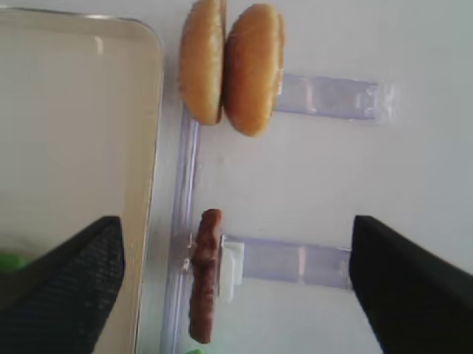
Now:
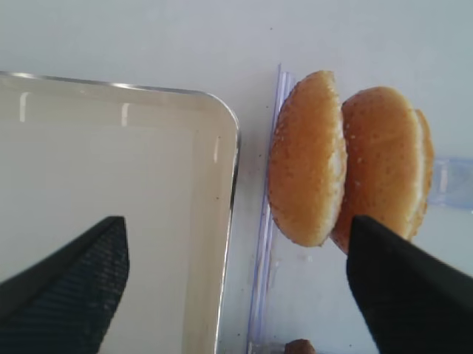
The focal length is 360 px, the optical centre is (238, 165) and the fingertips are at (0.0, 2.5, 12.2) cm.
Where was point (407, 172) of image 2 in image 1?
[265, 51]
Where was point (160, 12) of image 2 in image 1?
out of view
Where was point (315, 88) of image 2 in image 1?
[205, 1]
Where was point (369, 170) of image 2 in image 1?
[242, 53]
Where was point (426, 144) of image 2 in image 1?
[280, 33]
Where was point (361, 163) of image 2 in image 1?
[238, 50]
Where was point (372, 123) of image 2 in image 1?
[246, 22]
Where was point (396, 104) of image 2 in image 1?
[263, 9]
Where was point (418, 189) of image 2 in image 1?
[274, 63]
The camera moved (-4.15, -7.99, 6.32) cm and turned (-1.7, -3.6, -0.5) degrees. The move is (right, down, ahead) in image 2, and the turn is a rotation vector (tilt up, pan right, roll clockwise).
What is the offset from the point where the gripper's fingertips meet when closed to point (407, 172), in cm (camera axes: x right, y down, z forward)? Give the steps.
Match in image 1: (265, 51)
Lens distortion: small
Corrected for the turn = (265, 51) rotated by (1.7, 3.6, 0.5) degrees = (289, 39)
Shift in y = 39 - 172 = -133 px
Pixels from centre = 39 - 165 = -126 px
Depth = (focal length * move down - pixels from centre * move ahead) / shift = (360 * (-7.99) - (-126) * 6.32) / (-133) = (-2876.4 - (-796.32)) / (-133) = -2080.08 / (-133) = 15.6 cm
Right of the camera = (x - centre x) * depth / focal length = (407 - 238) * 15.6 / 360 = 7.3 cm
Down from the camera = (y - centre y) * depth / focal length = (172 - 165) * 15.6 / 360 = 0.3 cm
Offset = (right, down, depth) - fingertips = (7.3, 0.3, 15.6) - (0.0, 2.5, 12.2) = (7.3, -2.2, 3.4) cm
Between the fingers? no
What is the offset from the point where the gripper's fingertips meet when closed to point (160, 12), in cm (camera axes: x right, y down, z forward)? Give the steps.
Match in image 1: out of view, so can't triangulate
Estimated depth ≈ 25.3 cm
Right of the camera = (x - centre x) * depth / focal length = (160 - 238) * 25.3 / 360 = -5.5 cm
Down from the camera = (y - centre y) * depth / focal length = (12 - 165) * 25.3 / 360 = -10.8 cm
Offset = (right, down, depth) - fingertips = (-5.5, -10.8, 25.3) - (0.0, 2.5, 12.2) = (-5.5, -13.3, 13.1) cm
Between the fingers? no
